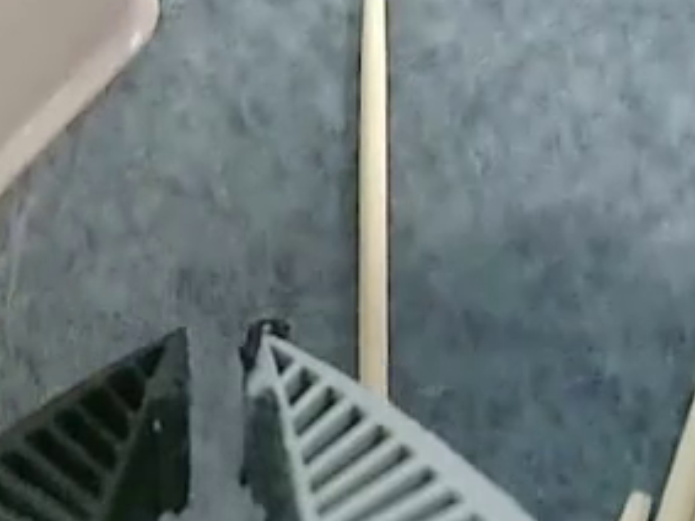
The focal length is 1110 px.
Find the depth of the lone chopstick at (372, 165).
Roughly 23.9 centimetres from the viewpoint.

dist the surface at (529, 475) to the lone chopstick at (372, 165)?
About 7.0 centimetres.

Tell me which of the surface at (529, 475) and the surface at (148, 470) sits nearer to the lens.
The surface at (148, 470) is closer to the camera.

